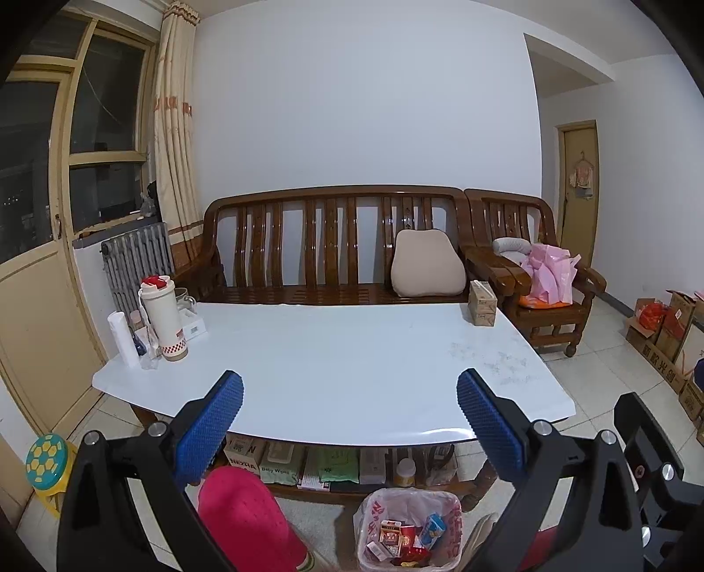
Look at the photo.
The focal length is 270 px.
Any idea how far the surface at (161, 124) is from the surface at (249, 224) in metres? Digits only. 0.91
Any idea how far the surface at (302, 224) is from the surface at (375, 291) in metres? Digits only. 0.62
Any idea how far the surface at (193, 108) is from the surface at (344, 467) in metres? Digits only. 2.21
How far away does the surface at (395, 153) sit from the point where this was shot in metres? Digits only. 1.48
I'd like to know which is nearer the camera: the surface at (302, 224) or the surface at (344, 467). surface at (344, 467)
